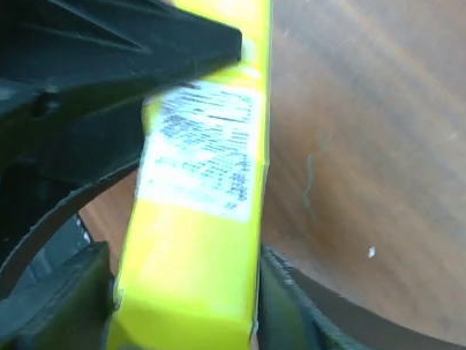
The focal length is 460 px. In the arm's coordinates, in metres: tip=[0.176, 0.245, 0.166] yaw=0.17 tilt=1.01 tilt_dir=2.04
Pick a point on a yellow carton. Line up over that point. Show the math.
Yellow carton: at (187, 282)
Going straight down, the gripper lands at: (178, 248)
Offset right in the image: about 0.015 m
Offset up in the image: about -0.008 m
Image right, in the arm's axes = (cos(yaw), sin(yaw)) = (cos(0.17), sin(0.17)) = (0.986, 0.169)
Image up, in the arm's axes = (-sin(yaw), cos(yaw)) = (-0.169, 0.986)
Move = offset right * image right + offset up * image up = 0.015 * (0.986, 0.169) + (-0.008) * (-0.169, 0.986) = (0.016, -0.005) m
Target = tip + move = (0.176, 0.245) + (0.016, -0.005) = (0.192, 0.240) m
Distance to move = sqrt(0.016^2 + (-0.005)^2) = 0.017 m
Already lined up (within 0.02 m)? 0.017 < 0.02, so yes
